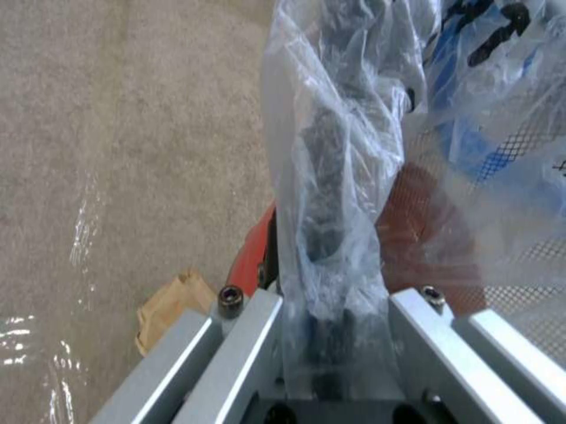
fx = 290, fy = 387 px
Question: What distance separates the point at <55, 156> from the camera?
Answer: 43 centimetres

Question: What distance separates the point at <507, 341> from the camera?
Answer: 7 centimetres

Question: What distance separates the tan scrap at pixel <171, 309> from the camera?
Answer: 35 centimetres

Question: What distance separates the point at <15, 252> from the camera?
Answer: 36 centimetres

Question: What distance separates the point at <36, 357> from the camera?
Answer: 33 centimetres

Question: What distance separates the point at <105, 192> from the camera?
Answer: 44 centimetres

